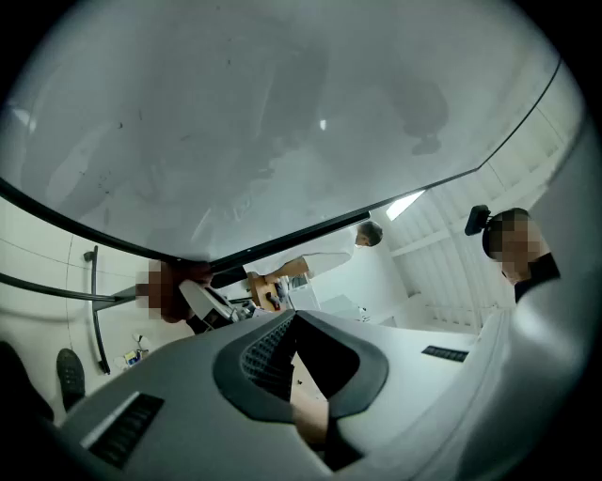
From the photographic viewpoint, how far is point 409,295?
6.925 ft

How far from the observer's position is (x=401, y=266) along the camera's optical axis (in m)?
2.326

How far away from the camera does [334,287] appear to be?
2349 millimetres

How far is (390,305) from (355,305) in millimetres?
908

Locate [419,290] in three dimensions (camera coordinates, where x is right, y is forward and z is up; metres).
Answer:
(2.273, 2.086, -1.018)

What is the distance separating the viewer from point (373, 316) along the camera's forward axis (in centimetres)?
203.0

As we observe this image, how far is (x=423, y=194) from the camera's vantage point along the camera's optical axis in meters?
1.503

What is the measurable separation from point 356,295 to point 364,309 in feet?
1.387

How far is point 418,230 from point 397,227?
46.3 cm

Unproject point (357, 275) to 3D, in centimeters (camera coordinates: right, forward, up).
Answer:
(106.1, 237.6, -70.1)

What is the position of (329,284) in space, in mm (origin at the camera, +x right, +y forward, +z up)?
(548, 2381, -835)

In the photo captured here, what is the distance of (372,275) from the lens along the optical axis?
7.674 feet

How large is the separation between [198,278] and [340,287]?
8.000 ft

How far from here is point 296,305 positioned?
4.292ft

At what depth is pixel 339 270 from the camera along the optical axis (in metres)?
2.448

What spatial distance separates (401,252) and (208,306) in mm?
2784

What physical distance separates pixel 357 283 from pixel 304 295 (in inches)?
56.34

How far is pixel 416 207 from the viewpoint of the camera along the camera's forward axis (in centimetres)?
171.1
